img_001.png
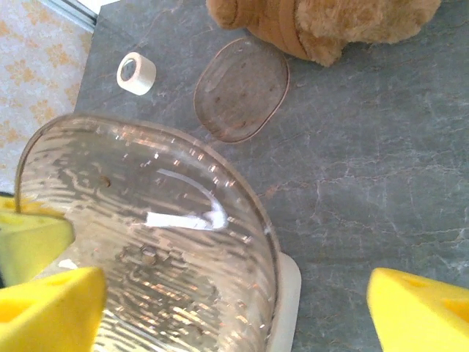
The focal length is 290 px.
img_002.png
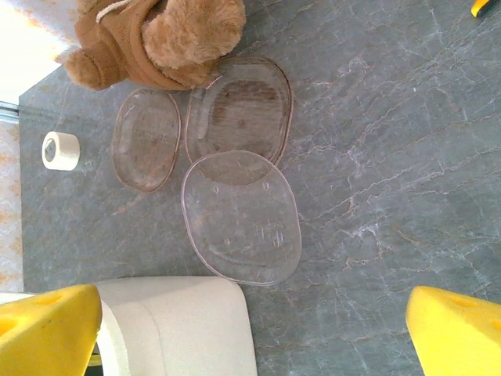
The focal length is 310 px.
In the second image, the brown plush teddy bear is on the left.
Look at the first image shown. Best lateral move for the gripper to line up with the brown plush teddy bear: right.
